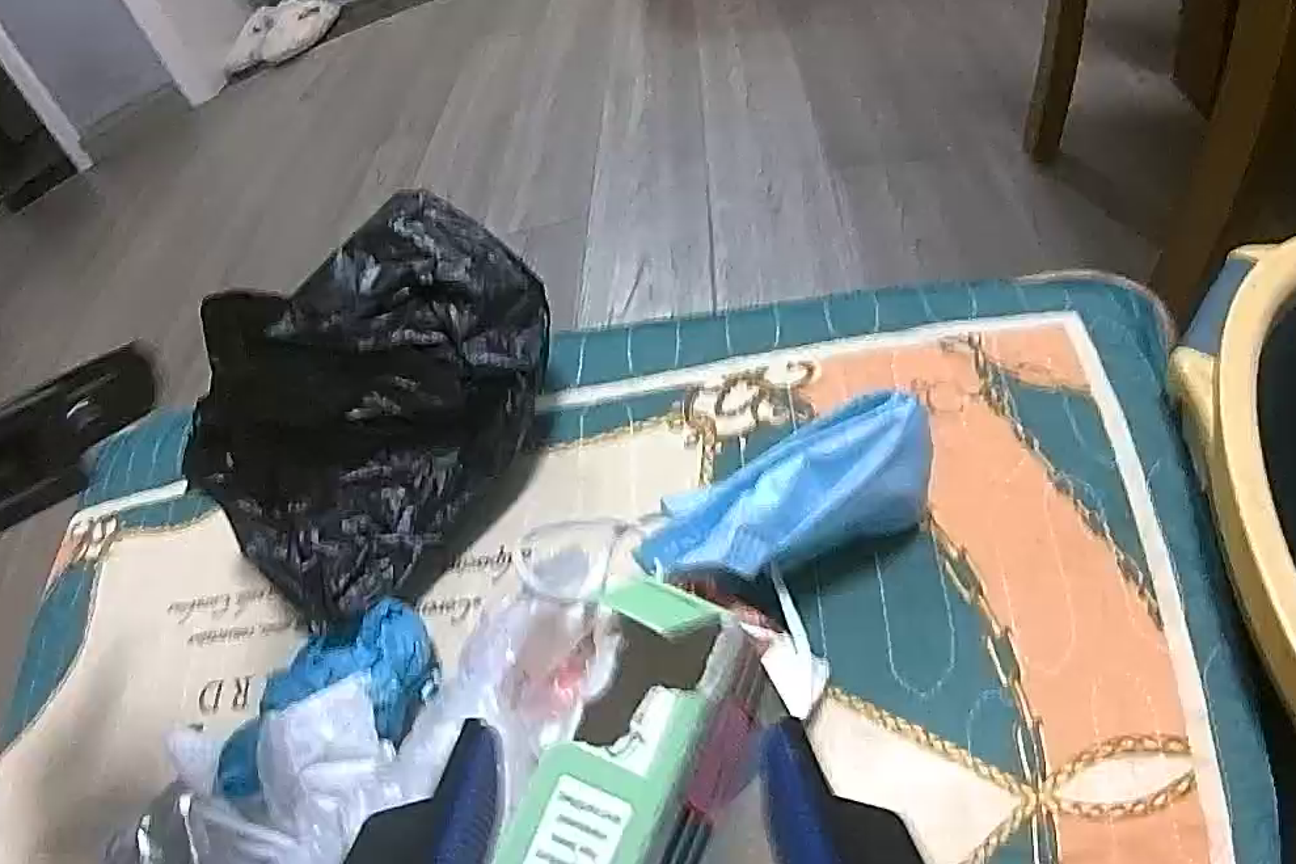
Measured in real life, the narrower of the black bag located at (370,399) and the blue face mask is the blue face mask.
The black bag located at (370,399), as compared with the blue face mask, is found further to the left in the image.
